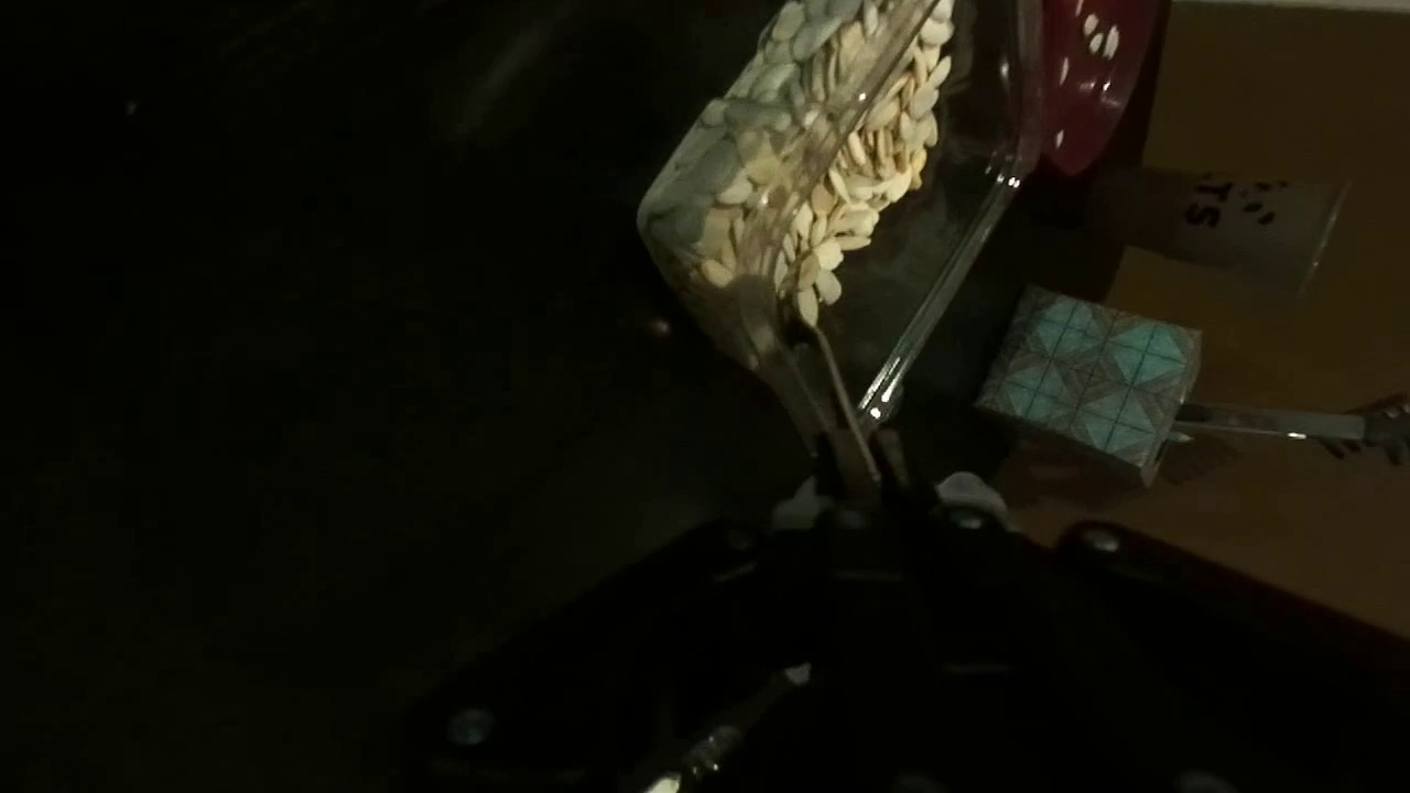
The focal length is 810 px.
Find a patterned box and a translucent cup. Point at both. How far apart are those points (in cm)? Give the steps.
Patterned box: pixel (1086, 373), depth ≈ 60.4 cm
Translucent cup: pixel (1267, 241), depth ≈ 61.1 cm
Offset in the image plane ≈ 17.2 cm
Depth offset = 61.1 - 60.4 = 0.7 cm
Total distance = sqrt(offset in the image plane^2 + depth offset^2) = sqrt(17.2^2 + 0.7^2) = 17.2 cm
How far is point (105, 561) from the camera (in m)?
0.184
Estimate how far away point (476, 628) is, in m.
0.289
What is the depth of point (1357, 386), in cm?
74.1
